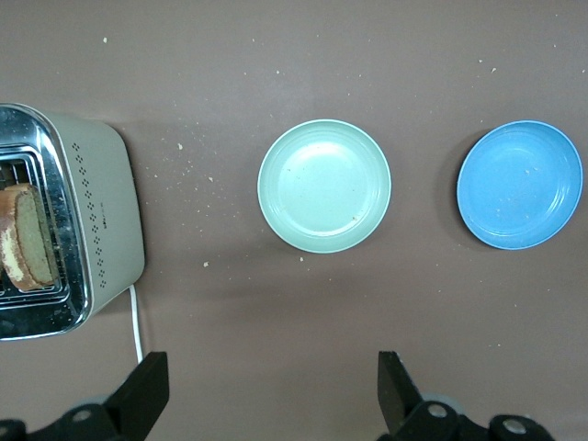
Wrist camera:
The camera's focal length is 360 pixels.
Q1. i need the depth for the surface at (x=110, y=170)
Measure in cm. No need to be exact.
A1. Around 46 cm

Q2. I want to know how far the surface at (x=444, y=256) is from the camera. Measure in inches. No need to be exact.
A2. Around 23 in

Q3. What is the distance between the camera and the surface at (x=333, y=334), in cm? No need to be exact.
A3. Around 60 cm

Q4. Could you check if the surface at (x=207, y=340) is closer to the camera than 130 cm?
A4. Yes

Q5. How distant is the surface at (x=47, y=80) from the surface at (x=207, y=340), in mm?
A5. Around 461 mm

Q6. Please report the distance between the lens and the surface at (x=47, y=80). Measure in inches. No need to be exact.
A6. Around 20 in

